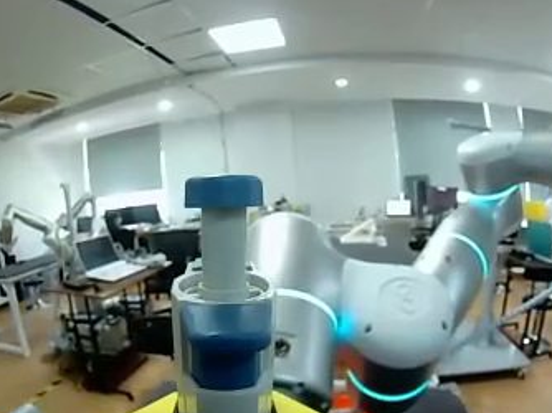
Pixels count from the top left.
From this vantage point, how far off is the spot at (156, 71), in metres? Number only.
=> 3.52
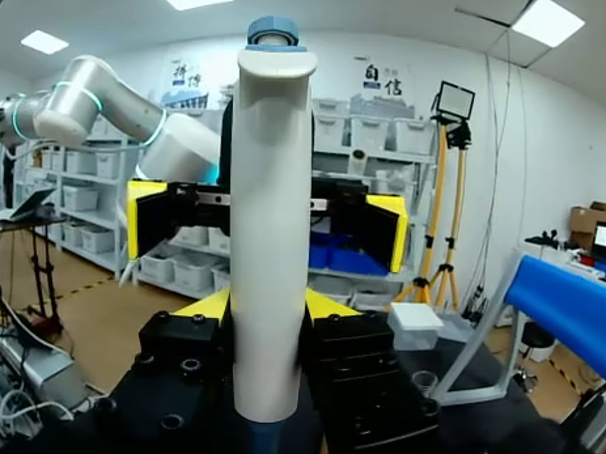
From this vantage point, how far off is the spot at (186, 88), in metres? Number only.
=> 2.43
